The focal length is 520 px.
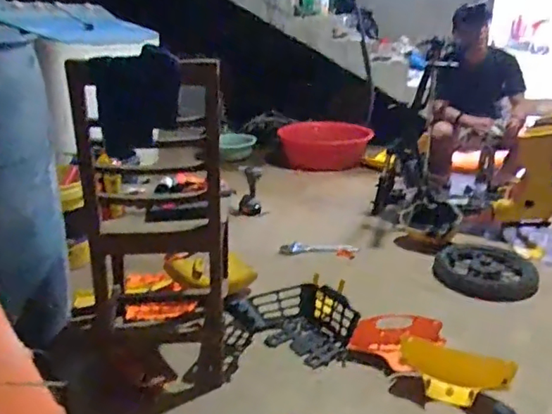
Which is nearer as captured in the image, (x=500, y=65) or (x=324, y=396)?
(x=324, y=396)

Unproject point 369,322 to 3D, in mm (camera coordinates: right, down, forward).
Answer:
(281, 347, 1563)

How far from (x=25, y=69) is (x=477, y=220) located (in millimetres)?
1860

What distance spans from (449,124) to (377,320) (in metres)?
1.473

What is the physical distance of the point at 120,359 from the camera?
1426mm

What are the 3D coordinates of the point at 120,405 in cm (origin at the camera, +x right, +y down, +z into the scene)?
(-39.8, 50.6, 133.5)

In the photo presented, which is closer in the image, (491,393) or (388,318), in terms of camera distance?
(491,393)

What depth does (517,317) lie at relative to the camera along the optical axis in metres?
1.691

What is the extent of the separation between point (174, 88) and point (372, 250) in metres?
1.258

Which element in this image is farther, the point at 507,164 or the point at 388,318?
the point at 507,164

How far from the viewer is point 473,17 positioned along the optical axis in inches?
99.36

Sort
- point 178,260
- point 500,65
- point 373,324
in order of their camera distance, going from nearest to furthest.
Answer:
1. point 373,324
2. point 178,260
3. point 500,65

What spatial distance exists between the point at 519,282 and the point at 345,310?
0.700m

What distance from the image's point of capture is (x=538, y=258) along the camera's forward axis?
2.270m

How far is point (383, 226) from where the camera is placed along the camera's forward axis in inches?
96.28

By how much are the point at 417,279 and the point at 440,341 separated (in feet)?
1.427

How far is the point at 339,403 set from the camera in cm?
140.8

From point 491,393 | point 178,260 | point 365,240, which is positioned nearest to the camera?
point 491,393

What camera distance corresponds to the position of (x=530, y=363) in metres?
1.466

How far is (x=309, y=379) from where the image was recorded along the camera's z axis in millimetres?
1481

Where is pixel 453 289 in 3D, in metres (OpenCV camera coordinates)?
(0.646, 0.301, 1.898)

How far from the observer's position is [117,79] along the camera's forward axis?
1170 mm

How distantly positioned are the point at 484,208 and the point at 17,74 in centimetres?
194.6
